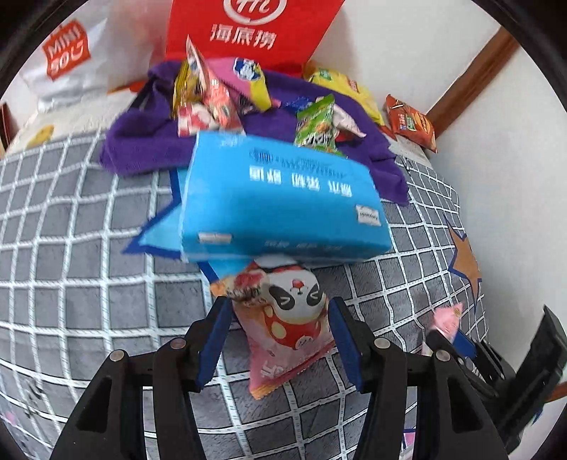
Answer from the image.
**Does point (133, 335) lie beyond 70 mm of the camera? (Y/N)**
Y.

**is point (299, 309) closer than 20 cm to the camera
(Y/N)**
Y.

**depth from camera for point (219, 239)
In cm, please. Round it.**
Point (219, 239) sits about 12 cm away.

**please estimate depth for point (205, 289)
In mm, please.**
Somewhere near 151 mm.

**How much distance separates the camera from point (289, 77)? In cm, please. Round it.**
I'd estimate 27 cm.

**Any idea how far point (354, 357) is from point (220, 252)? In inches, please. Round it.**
roughly 4 in

